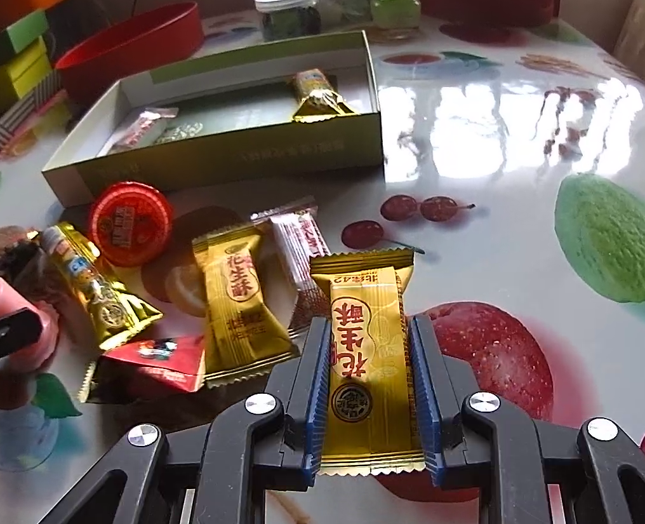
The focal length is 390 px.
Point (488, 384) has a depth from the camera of 13.6cm.
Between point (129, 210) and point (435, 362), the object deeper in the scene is point (129, 210).
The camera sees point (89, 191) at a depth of 24.3cm.
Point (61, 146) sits 25.0cm from the camera.
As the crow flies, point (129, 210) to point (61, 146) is 13.7cm.
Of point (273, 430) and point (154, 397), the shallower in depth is point (273, 430).
